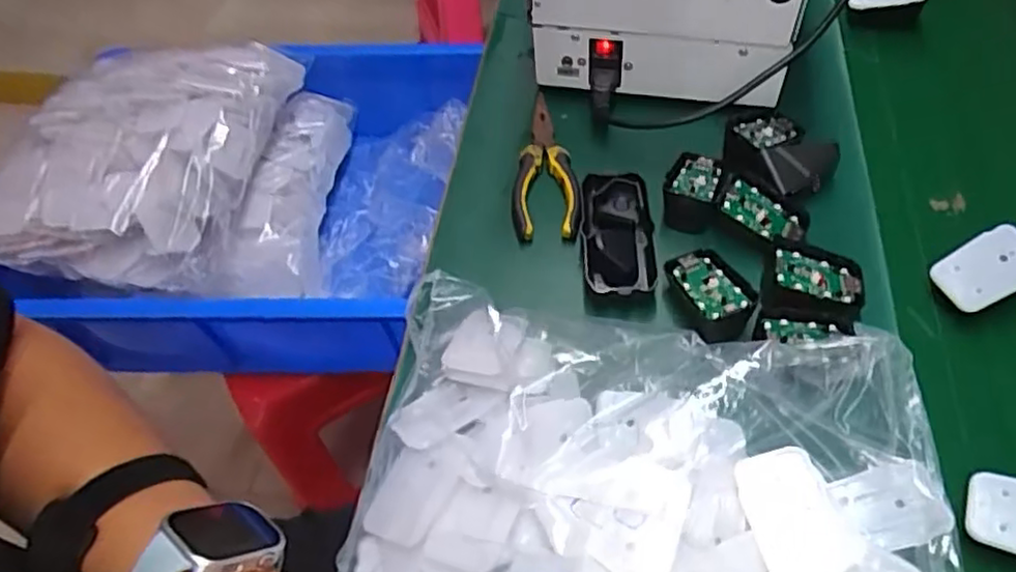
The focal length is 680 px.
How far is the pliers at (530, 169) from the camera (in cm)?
56.2
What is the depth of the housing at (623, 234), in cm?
51.0
